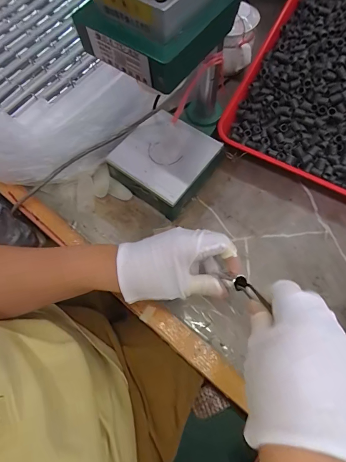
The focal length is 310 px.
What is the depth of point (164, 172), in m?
0.432
